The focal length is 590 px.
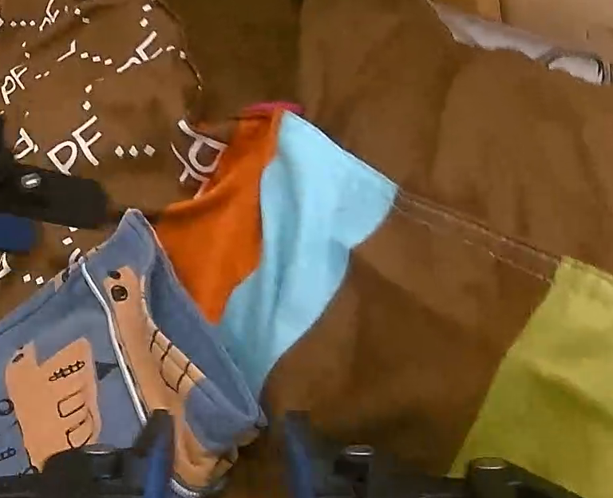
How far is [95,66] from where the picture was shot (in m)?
0.32

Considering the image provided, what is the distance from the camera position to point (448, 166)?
0.577ft

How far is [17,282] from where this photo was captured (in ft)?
0.99

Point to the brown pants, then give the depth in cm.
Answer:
[501,179], 15.8 cm

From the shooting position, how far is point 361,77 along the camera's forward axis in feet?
0.82

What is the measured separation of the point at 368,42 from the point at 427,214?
0.13m

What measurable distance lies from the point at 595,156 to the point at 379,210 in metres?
0.07

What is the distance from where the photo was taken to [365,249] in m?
0.18

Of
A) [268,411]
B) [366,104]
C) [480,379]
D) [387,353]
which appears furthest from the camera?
[366,104]

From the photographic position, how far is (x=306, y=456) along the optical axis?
10.2 centimetres

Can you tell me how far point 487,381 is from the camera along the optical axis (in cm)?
13.1

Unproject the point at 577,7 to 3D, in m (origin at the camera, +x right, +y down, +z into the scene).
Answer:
(0.167, -0.145, 0.312)

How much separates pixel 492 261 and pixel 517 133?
4.7cm

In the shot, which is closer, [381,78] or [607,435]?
[607,435]

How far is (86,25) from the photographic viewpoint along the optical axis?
34.3cm

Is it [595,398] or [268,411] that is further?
[268,411]

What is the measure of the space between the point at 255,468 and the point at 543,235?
11.0 centimetres

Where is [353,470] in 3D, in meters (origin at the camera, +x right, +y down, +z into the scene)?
(0.008, 0.037, 0.095)

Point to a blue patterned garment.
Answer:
(30,395)
